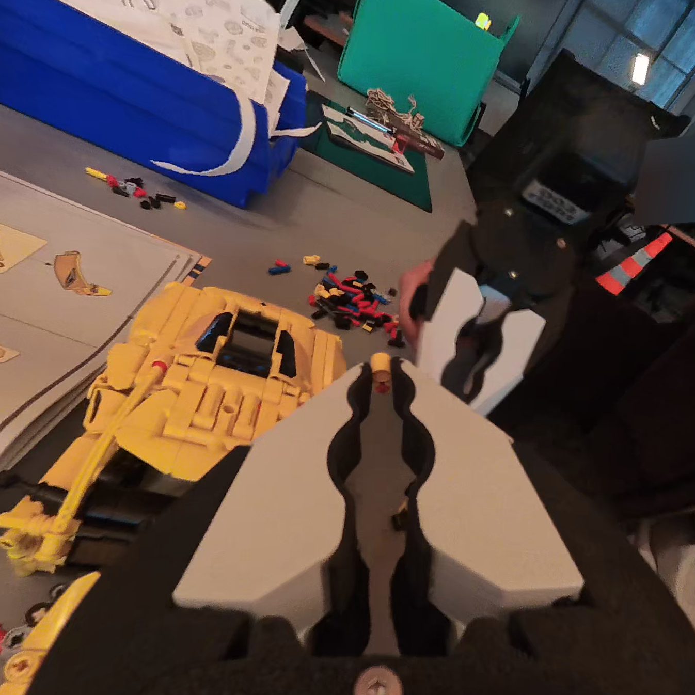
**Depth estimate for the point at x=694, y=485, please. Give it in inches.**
10.4

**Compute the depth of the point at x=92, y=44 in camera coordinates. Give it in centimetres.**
39.9

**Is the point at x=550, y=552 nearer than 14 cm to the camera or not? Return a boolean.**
true

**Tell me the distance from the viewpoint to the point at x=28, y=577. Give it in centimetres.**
16.7

